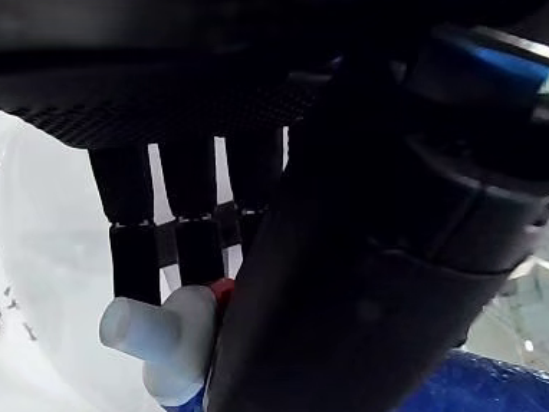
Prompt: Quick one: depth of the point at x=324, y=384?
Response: 6.3 cm

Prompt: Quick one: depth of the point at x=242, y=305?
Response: 6.6 cm

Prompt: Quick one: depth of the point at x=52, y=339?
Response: 45.0 cm

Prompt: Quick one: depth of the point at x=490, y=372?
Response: 11.6 cm

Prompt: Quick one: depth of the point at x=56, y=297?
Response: 46.0 cm

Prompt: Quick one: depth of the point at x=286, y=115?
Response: 8.0 cm

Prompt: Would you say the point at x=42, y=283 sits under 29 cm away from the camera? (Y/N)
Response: N

